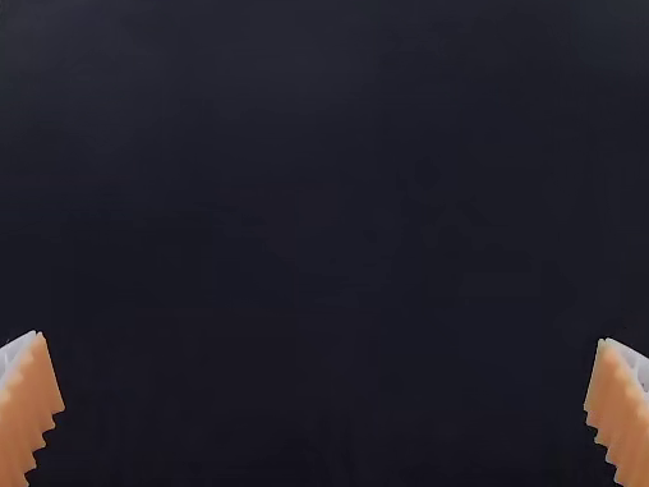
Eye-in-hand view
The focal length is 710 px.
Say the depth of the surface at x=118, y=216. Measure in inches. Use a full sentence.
The depth of the surface at x=118, y=216 is 15.3 in.

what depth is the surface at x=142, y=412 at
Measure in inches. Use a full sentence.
The surface at x=142, y=412 is at a depth of 12.1 in.

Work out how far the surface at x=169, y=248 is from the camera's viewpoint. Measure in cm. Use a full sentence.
The z-distance from the camera to the surface at x=169, y=248 is 37.4 cm.

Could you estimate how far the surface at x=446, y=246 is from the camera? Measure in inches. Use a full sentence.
Relative to the camera, the surface at x=446, y=246 sits at a depth of 15.3 in.

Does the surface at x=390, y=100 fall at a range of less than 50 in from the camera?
yep

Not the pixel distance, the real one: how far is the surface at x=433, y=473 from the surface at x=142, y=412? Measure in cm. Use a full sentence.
Going straight from the surface at x=433, y=473 to the surface at x=142, y=412 covers 13.5 cm.

